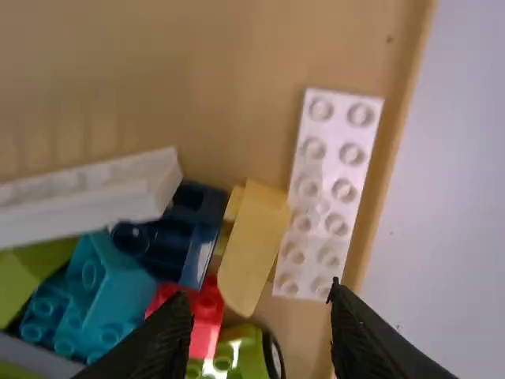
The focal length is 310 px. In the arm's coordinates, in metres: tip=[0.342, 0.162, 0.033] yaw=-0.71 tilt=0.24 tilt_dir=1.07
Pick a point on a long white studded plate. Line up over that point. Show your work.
Long white studded plate: at (329, 193)
Where the gripper would land: (264, 263)
Gap right in the picture: about 0.028 m
Gap up in the picture: about 0.024 m
Picture right, in the arm's axes = (cos(yaw), sin(yaw)) = (cos(-0.71), sin(-0.71)) = (0.758, -0.652)
Picture up, in the arm's axes = (-sin(yaw), cos(yaw)) = (0.652, 0.758)
Move = gap right * picture right + gap up * picture up = 0.028 * (0.758, -0.652) + 0.024 * (0.652, 0.758) = (0.037, 0.000) m
Target = tip + move = (0.342, 0.162) + (0.037, 0.000) = (0.379, 0.162) m
Distance to move = sqrt(0.037^2 + 0.000^2) = 0.037 m
Lined up to begin with (within 0.02 m)? 0.037 >= 0.02, so no
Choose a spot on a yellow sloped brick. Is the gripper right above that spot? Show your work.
Yellow sloped brick: at (252, 250)
Where the gripper would land: (264, 263)
Gap right in the picture: about -0.004 m
Gap up in the picture: about 0.006 m
Picture right, in the arm's axes = (cos(yaw), sin(yaw)) = (cos(-0.71), sin(-0.71)) = (0.758, -0.652)
Picture up, in the arm's axes = (-sin(yaw), cos(yaw)) = (0.652, 0.758)
Move = gap right * picture right + gap up * picture up = -0.004 * (0.758, -0.652) + 0.006 * (0.652, 0.758) = (0.001, 0.007) m
Target = tip + move = (0.342, 0.162) + (0.001, 0.007) = (0.343, 0.169) m
Distance to move = sqrt(0.001^2 + 0.007^2) = 0.007 m
Lined up (within 0.02 m)? 0.007 < 0.02, so yes
